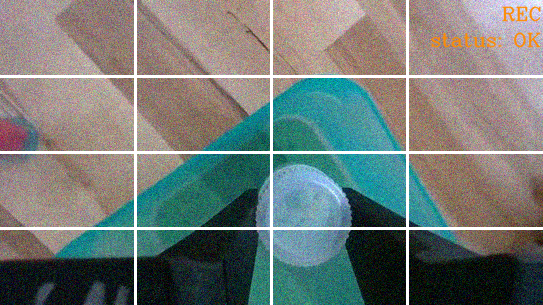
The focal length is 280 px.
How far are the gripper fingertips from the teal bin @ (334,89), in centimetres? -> about 7.7 centimetres
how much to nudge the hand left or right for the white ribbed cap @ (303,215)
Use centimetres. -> left: 0.2 centimetres
